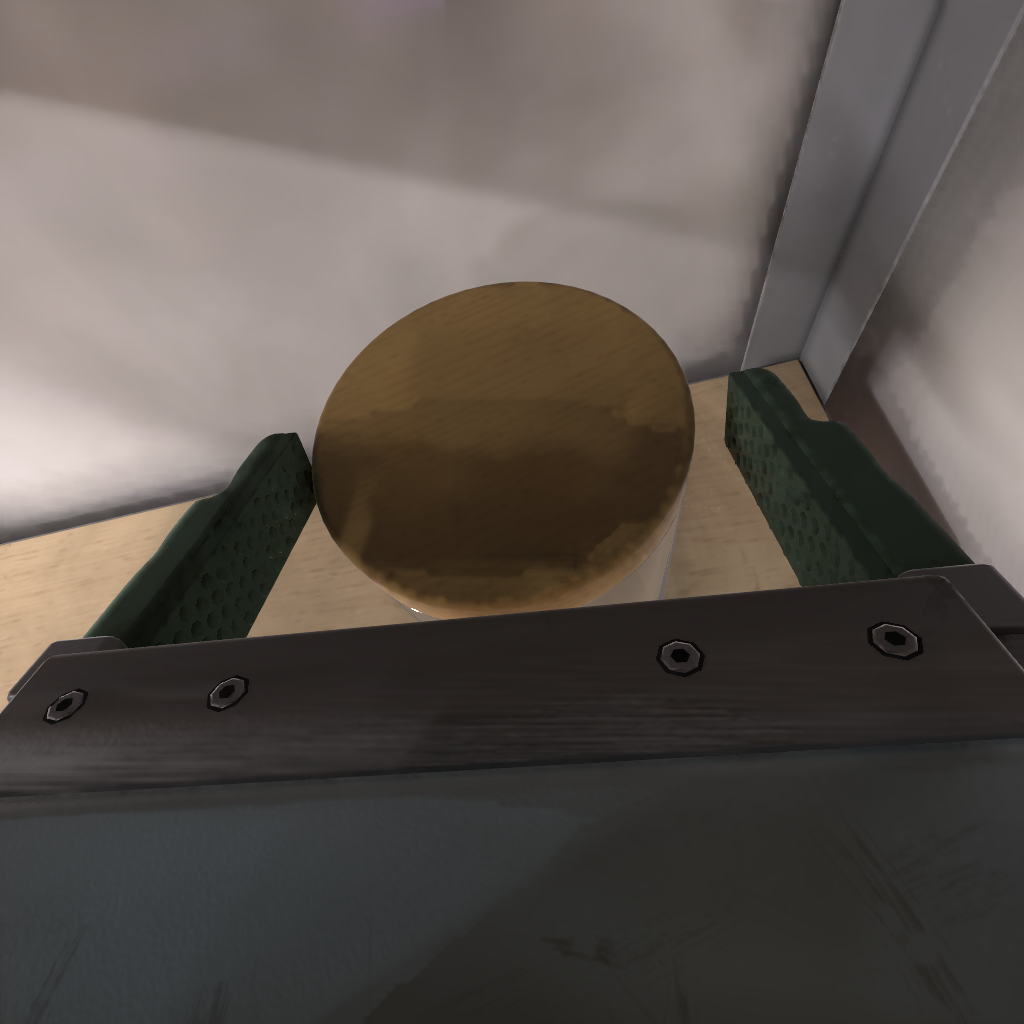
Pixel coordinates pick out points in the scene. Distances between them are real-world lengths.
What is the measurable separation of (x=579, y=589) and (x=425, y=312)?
9.5 centimetres

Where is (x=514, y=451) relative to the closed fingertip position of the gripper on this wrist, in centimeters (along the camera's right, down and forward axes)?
(0.1, 0.5, -1.1)

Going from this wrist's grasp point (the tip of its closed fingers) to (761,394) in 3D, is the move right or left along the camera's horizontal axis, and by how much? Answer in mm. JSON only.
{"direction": "right", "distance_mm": 56}

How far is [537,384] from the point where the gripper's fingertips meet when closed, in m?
0.015

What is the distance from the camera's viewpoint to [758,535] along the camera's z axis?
1.001 ft

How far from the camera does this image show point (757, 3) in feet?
0.666

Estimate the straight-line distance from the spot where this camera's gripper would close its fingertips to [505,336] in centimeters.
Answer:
2.9

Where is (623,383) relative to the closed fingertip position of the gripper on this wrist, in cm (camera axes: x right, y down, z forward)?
(2.9, -1.2, -0.8)

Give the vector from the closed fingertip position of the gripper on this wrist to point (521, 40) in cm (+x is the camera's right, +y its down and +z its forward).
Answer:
(0.4, -14.7, 5.0)

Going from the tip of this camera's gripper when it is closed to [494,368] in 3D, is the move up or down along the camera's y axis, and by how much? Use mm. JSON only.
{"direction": "up", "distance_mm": 18}

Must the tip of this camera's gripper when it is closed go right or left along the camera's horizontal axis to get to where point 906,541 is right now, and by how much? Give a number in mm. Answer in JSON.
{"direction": "right", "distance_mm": 58}

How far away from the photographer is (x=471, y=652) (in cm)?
6.4

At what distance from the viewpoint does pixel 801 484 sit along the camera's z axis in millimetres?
101

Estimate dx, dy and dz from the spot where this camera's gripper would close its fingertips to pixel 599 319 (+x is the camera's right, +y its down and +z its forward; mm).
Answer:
(24, -32, 3)

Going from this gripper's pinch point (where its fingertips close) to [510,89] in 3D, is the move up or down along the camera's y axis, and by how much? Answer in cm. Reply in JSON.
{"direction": "up", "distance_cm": 13.9}

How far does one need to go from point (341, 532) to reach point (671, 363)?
9.2 centimetres

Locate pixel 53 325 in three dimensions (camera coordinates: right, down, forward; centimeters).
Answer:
(-21.9, -8.9, 27.3)

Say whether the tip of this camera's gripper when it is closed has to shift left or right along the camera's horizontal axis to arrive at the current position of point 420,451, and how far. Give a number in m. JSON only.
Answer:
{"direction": "left", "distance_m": 0.022}

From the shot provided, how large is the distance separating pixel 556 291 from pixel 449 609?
95mm

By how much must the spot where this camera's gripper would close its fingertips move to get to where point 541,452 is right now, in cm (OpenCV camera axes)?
(0.8, 0.6, -1.3)
